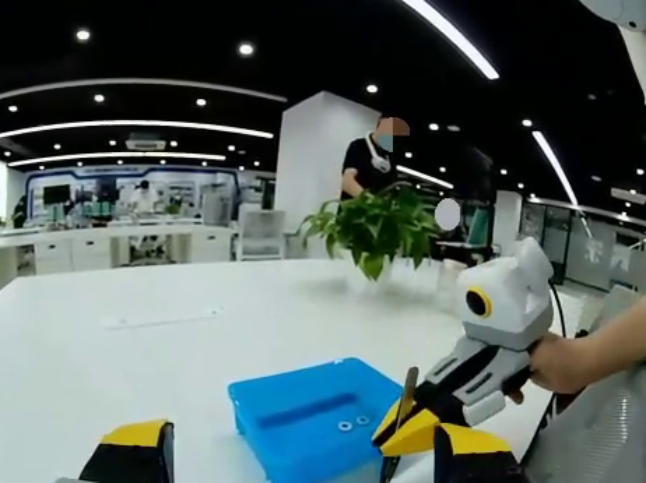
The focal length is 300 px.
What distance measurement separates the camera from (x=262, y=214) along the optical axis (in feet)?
9.73

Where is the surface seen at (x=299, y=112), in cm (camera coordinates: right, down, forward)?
(-28.0, -171.7, 362.3)

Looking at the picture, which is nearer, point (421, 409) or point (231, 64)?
point (421, 409)

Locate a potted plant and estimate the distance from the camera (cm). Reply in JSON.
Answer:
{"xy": [381, 231], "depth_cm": 75.6}

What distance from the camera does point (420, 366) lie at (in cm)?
43.6

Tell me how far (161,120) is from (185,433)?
17.082ft

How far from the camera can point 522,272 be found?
7.31 inches

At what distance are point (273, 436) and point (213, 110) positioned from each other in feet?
16.45

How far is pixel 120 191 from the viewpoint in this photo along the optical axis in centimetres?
441.0

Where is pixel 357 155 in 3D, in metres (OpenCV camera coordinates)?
(0.226, -0.567, 1.873)

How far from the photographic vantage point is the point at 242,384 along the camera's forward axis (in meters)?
0.26

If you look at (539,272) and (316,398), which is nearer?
(539,272)

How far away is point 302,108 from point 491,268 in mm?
3839

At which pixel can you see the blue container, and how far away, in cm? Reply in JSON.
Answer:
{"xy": [311, 419], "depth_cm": 28.2}

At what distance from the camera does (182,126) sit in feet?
14.71

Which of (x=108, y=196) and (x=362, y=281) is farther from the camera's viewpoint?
(x=108, y=196)

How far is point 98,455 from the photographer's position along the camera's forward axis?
0.05 metres

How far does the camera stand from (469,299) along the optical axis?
21.3cm

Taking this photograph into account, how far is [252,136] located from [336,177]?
2.62 meters
